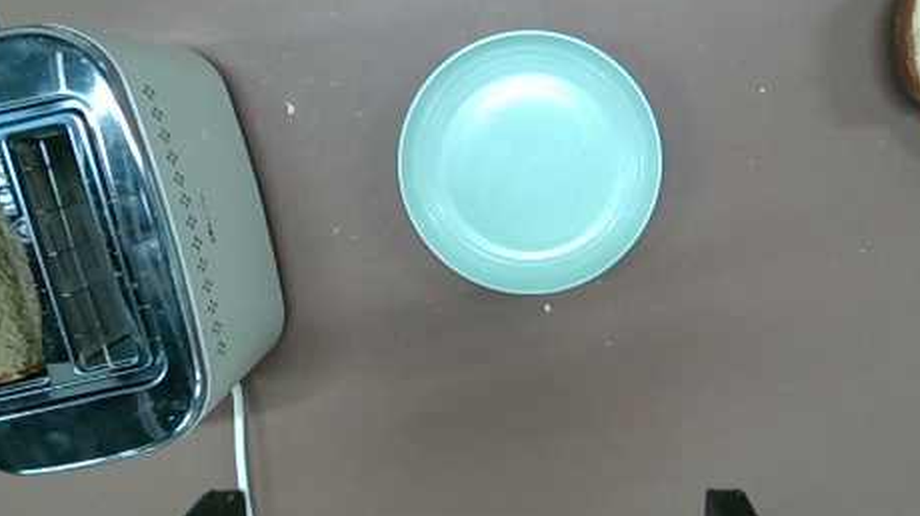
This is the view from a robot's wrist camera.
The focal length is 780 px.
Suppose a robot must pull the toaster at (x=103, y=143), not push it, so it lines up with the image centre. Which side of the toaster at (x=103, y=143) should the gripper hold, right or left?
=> right
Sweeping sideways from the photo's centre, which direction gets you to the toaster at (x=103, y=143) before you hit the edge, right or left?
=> left
